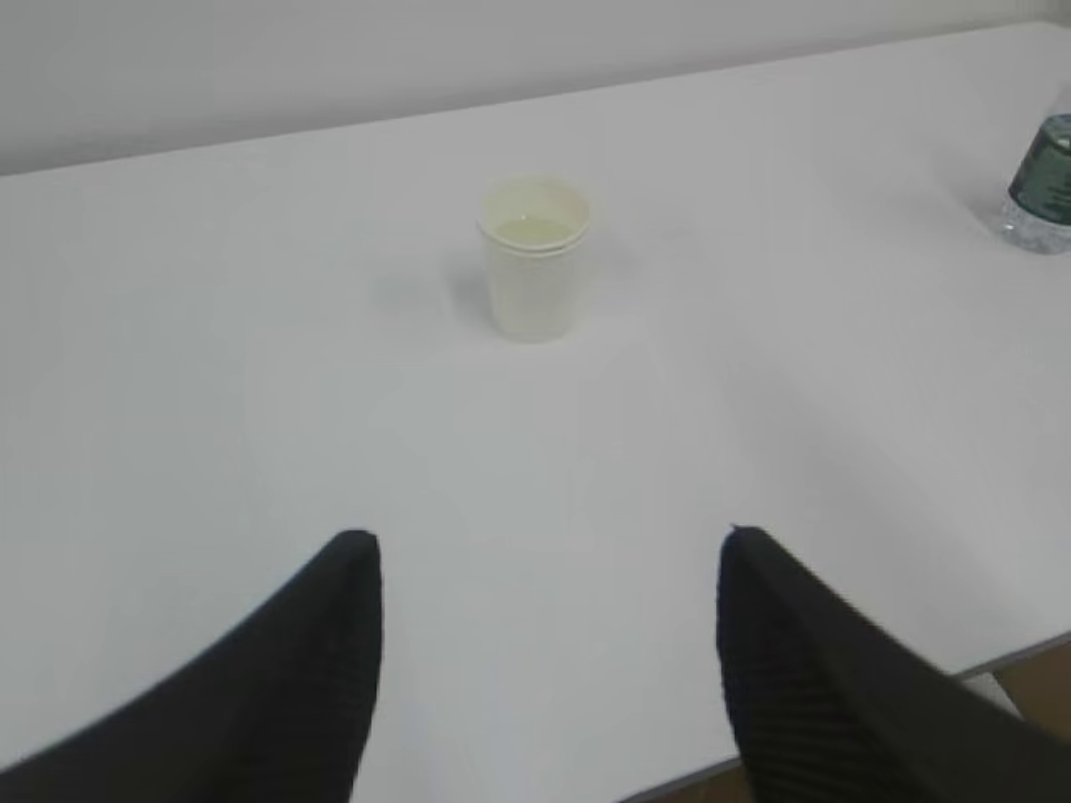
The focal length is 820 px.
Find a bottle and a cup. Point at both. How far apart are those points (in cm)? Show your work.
Bottle: at (1035, 221), depth: about 58.0 cm
Cup: at (532, 216), depth: about 50.2 cm
Difference across the image: about 35.0 cm
Depth difference = 58.0 - 50.2 = 7.8 cm
Distance = sqrt(difference across the image^2 + depth difference^2) = sqrt(35.0^2 + 7.8^2) = 35.9 cm
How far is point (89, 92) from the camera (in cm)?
65.4
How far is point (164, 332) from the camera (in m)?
0.53
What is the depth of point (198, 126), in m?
0.70
